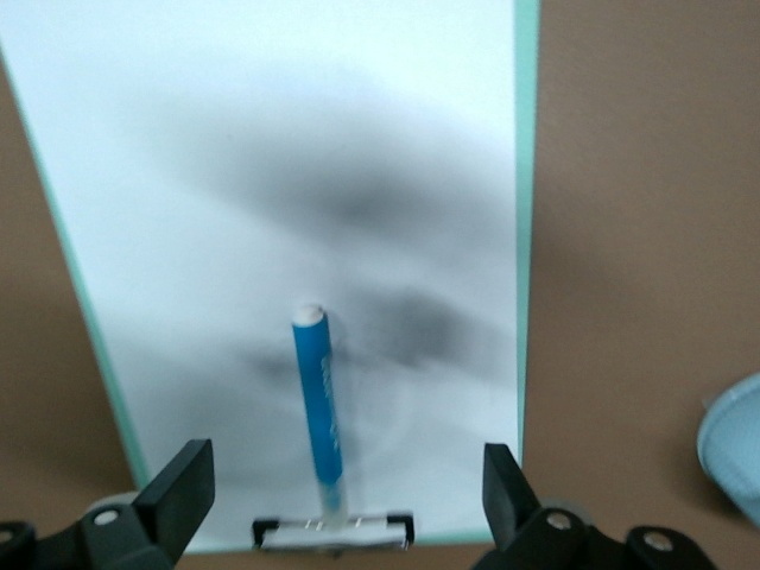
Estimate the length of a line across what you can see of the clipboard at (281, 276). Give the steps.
Physical size ≈ 22.4 cm
Endpoints: (71, 276), (529, 276)
Apparent size = 529 - 71 = 458 px
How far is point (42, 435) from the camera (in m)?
0.258
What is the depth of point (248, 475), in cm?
26.3
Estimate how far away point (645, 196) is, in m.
0.209
